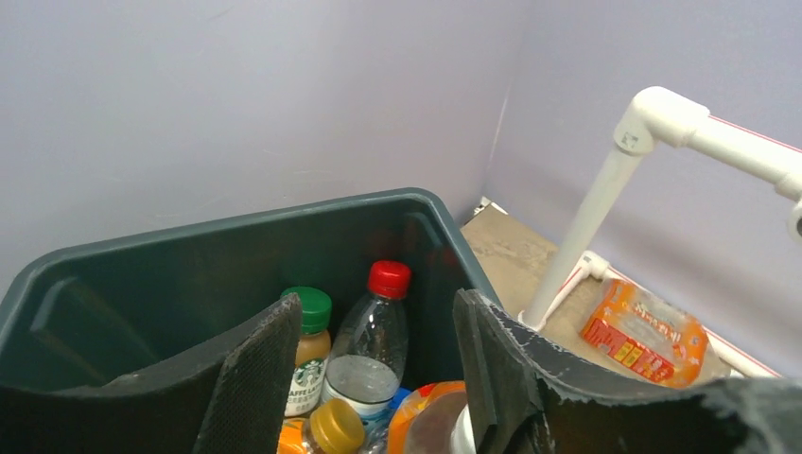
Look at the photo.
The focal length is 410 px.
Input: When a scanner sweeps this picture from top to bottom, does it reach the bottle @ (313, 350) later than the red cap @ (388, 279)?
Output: yes
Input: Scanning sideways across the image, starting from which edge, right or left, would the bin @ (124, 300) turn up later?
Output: right
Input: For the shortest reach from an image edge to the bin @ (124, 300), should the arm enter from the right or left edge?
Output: left
